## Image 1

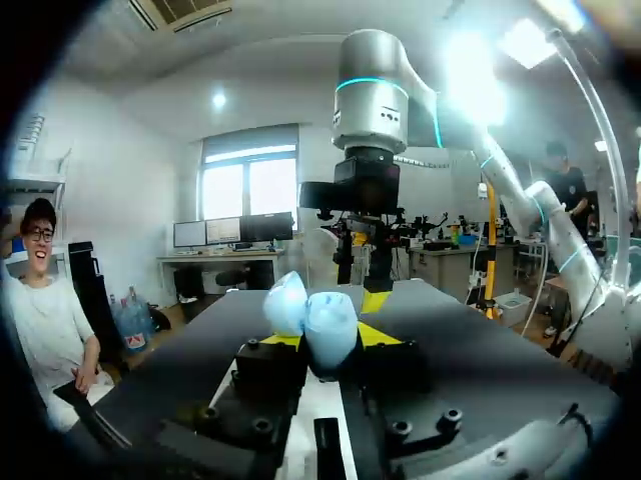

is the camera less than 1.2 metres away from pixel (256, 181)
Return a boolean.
False

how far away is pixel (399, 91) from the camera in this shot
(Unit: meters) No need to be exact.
0.2 metres

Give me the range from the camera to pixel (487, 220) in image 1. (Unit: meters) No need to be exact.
2.6 metres

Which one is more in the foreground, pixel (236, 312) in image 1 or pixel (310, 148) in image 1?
Pixel (236, 312) in image 1

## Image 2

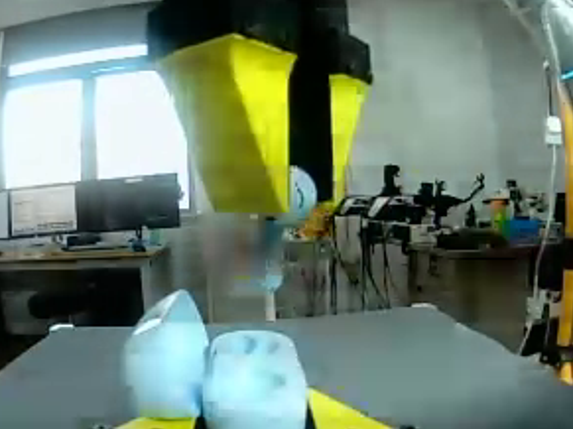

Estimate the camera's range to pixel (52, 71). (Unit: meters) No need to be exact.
2.7 metres

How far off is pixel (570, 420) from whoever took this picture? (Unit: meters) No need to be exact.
0.3 metres

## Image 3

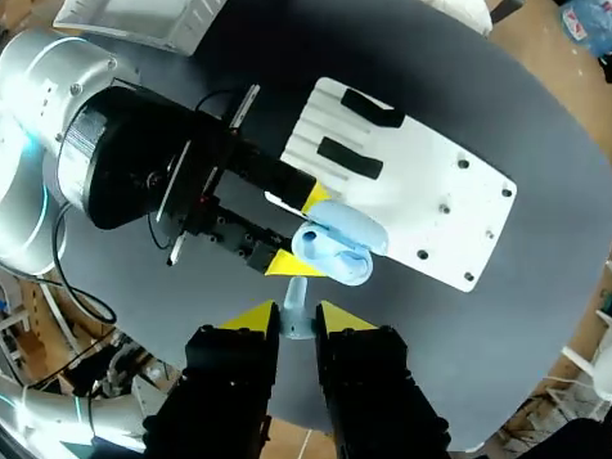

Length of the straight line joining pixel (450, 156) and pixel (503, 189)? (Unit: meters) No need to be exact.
0.1 metres

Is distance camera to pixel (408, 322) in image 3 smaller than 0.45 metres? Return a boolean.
True

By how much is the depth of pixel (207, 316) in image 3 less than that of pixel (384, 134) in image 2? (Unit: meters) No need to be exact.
2.5 metres

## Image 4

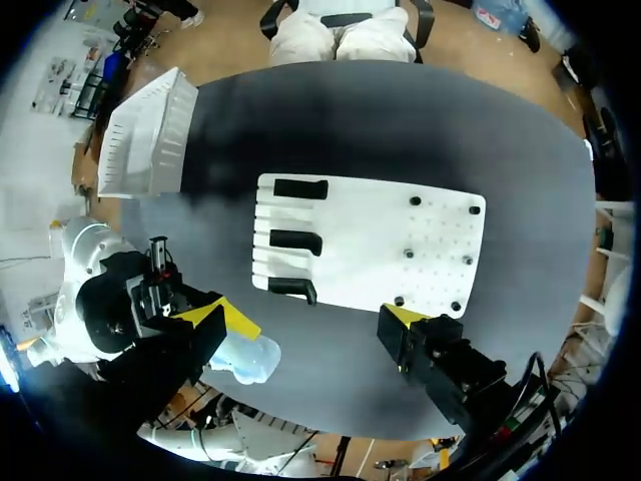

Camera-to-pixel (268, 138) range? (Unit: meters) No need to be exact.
0.3 metres

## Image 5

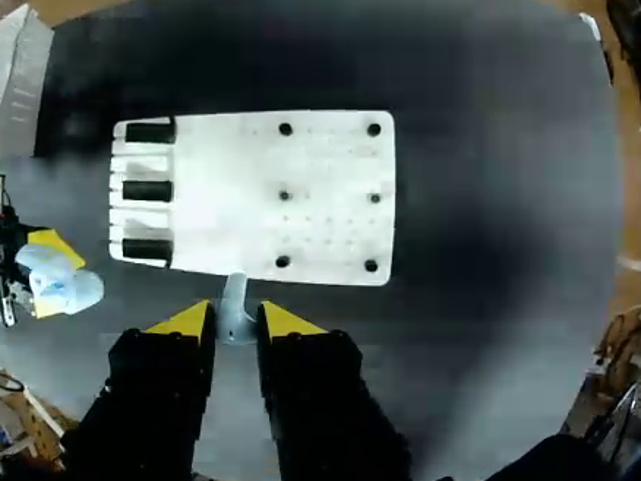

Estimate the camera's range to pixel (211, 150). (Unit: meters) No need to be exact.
0.3 metres

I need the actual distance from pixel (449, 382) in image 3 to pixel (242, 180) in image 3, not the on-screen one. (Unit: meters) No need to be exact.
0.4 metres

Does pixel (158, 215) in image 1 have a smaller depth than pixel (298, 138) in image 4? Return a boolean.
False

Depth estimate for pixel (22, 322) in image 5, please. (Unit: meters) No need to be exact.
0.3 metres

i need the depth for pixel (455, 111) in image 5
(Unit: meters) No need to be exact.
0.3 metres

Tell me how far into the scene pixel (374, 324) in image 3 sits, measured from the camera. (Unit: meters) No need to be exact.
0.3 metres

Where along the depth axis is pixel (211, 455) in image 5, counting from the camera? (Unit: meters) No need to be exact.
0.3 metres

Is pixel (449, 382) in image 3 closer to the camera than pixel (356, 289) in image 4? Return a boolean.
False

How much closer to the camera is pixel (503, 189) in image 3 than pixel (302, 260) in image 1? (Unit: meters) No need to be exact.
2.4 metres

